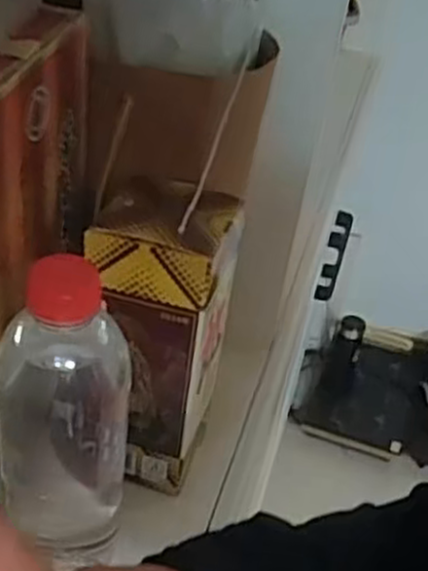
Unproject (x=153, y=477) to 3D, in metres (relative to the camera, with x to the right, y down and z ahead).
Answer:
(-0.046, 0.148, 0.587)

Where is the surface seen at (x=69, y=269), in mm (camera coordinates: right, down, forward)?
(-74, -8, 397)

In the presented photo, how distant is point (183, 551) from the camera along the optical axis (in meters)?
0.34

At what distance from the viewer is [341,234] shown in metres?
1.13

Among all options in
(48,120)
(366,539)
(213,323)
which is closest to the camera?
(366,539)

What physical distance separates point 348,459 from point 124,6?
1.42 m

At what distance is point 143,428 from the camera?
1.841ft

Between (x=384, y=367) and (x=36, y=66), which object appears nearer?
(x=36, y=66)

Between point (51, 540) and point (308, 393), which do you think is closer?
point (51, 540)

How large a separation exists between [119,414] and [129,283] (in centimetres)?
8.6

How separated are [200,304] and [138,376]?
8.2 cm

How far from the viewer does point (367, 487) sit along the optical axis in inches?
67.90

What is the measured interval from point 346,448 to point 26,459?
1353 millimetres

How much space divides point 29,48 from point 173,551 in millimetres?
271

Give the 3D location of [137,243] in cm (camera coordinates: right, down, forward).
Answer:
(-4.7, -2.6, 47.9)

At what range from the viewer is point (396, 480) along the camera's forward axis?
5.712 feet

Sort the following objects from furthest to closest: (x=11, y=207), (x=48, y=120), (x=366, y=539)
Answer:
(x=48, y=120) > (x=11, y=207) > (x=366, y=539)

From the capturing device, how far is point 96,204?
53.2cm

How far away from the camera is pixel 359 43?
137.8 cm

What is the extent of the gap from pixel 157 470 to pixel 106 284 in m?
0.17

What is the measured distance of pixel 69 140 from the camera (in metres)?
0.49

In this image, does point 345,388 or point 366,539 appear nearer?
point 366,539

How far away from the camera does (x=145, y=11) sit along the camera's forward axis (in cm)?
50.2
